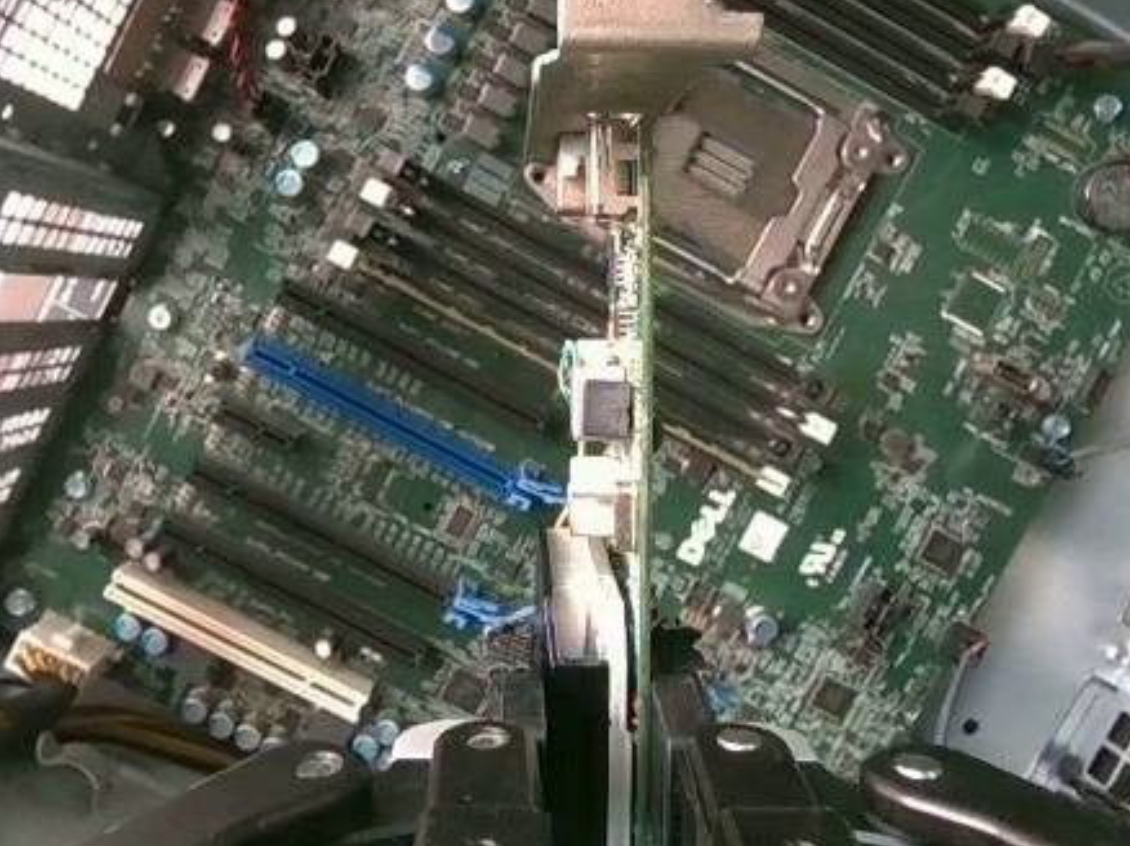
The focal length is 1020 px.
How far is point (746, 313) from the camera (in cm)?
31.3
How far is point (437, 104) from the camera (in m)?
0.31
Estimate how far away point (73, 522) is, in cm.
31.4
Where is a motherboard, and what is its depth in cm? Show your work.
Location: (924, 230)
Opposite edges: (166, 127), (1015, 546)
Apparent span = sqrt((1015 - 166)^2 + (546 - 127)^2) = 947 px
True span ≈ 29.4 cm
Depth = focal length * true span / apparent span = 1020 * 29.4 / 947 = 31.7 cm
